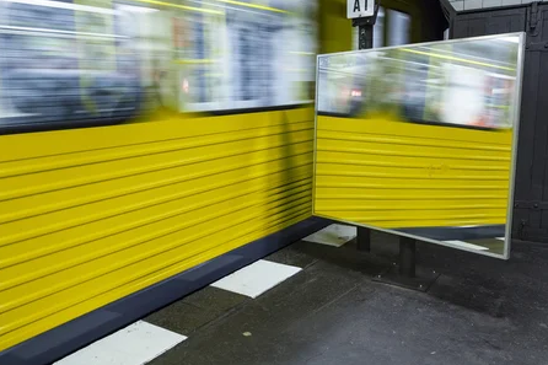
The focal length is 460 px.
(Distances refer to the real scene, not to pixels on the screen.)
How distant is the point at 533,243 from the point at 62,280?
3828mm

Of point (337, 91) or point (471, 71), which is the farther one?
point (337, 91)

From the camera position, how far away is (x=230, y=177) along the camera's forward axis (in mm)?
3384

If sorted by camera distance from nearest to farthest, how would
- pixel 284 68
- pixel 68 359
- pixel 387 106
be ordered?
pixel 68 359
pixel 387 106
pixel 284 68

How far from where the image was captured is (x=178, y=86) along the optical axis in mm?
2838

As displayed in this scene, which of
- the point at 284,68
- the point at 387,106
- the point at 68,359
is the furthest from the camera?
the point at 284,68

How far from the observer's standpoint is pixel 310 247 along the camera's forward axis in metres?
4.06

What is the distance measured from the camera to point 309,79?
4.05 meters

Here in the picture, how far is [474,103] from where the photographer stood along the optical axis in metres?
2.69

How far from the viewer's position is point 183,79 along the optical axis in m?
2.87

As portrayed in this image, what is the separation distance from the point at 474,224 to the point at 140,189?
199cm

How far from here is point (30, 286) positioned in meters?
2.19

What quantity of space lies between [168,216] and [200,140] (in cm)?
55

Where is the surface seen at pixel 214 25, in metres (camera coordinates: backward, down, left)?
(-3.08, -1.07, 0.40)

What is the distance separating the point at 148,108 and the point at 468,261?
2.71 metres

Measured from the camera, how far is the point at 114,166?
251cm

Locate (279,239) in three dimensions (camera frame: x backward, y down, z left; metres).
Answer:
(-3.99, 0.48, -0.04)

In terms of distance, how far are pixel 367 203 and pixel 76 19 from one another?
2.22 m

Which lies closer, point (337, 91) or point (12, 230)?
point (12, 230)

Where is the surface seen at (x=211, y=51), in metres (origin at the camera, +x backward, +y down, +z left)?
(-3.08, -0.89, 0.42)

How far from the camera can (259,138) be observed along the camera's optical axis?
3607 millimetres

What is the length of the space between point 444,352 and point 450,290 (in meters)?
0.81

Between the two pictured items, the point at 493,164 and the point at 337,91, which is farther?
the point at 337,91
